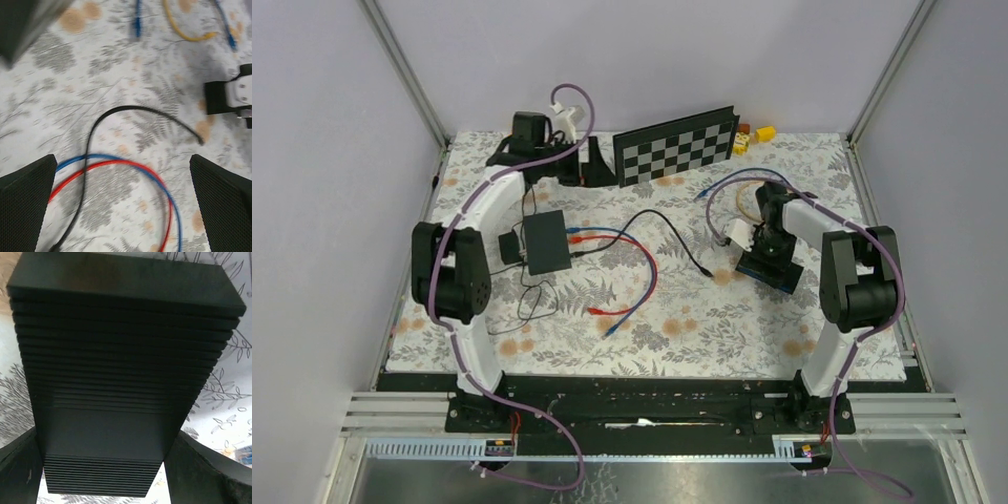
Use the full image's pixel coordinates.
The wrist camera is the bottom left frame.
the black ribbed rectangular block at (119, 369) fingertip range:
2.6 inches
